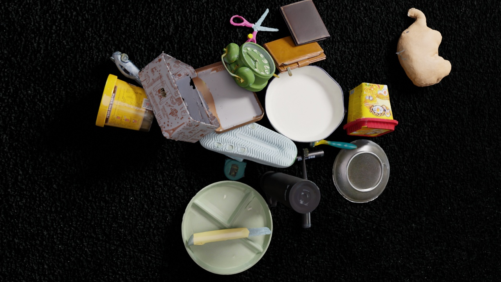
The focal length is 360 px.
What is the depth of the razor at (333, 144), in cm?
97.6
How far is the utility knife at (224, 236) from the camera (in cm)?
87.7
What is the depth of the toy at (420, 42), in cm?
101.0
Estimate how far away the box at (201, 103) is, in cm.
83.8
